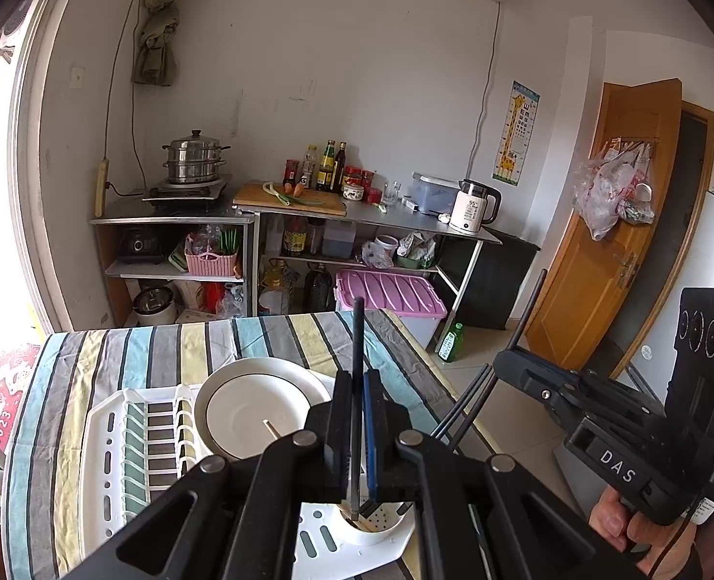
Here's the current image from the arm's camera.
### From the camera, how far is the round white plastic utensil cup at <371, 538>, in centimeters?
20.9 centimeters.

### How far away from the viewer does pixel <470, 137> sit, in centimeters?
147.1 centimeters.

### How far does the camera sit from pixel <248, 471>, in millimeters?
66 millimeters.

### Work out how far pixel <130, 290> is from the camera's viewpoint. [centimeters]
118.5 centimeters.

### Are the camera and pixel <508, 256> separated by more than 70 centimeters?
Yes.

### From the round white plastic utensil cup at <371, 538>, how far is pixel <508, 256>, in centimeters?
183.7 centimeters.

